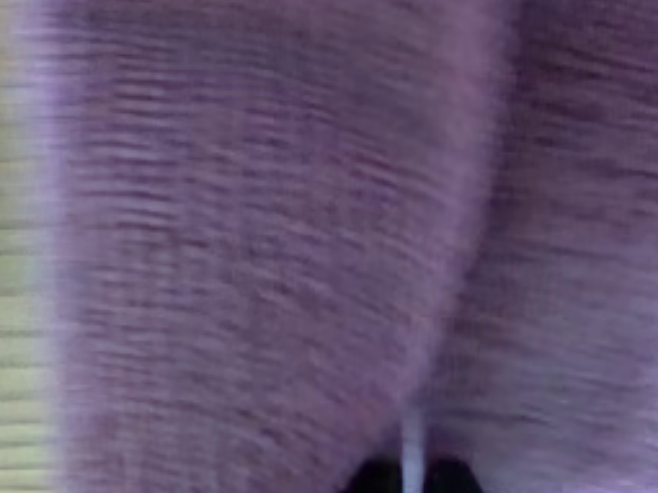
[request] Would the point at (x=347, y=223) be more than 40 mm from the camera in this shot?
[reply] yes
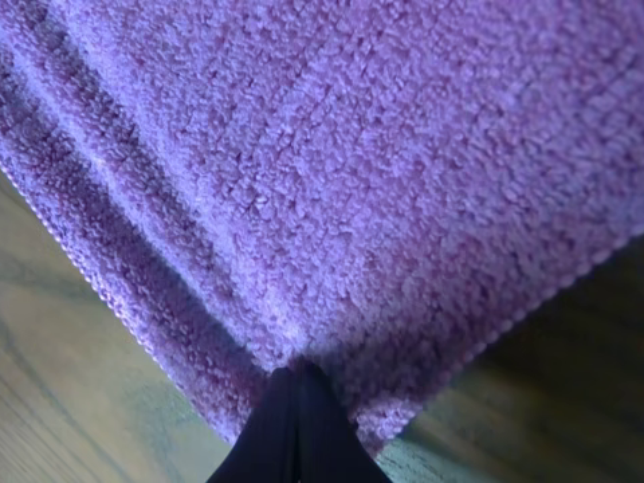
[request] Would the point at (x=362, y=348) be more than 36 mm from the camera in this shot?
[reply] yes
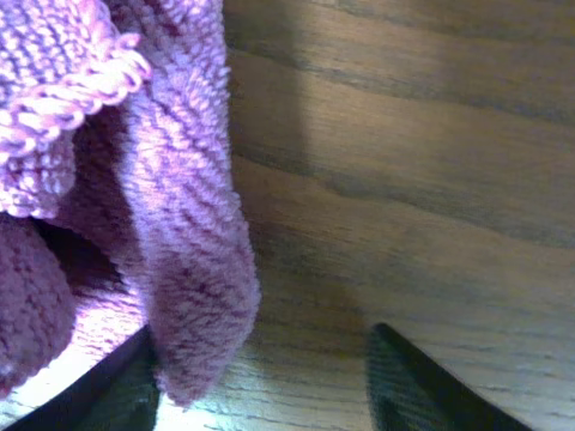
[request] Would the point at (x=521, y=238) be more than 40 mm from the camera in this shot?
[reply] yes
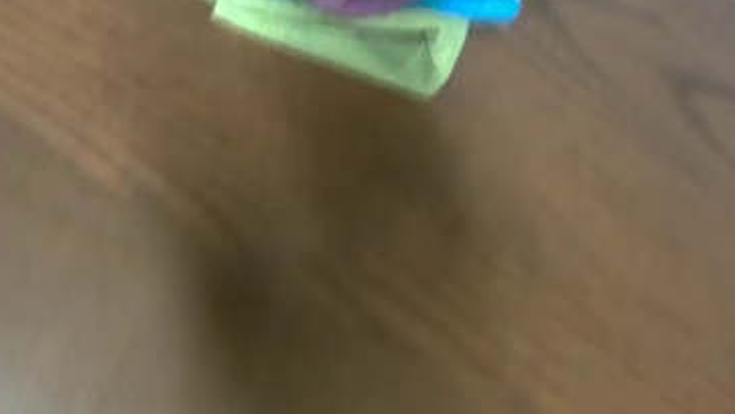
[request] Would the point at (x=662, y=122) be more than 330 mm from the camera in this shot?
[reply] yes
